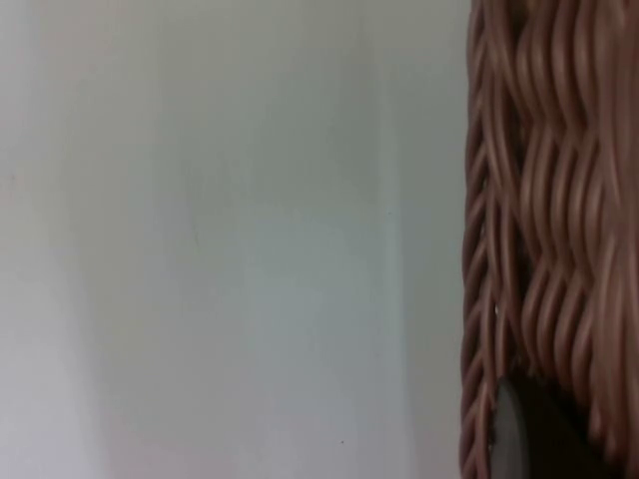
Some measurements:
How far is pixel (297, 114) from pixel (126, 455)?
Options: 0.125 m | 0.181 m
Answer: 0.125 m
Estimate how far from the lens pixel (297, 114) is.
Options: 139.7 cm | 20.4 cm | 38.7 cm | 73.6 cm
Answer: 20.4 cm
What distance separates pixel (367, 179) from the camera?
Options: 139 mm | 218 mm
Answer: 218 mm
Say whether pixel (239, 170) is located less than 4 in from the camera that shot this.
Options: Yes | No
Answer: No
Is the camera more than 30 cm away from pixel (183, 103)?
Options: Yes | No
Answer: No
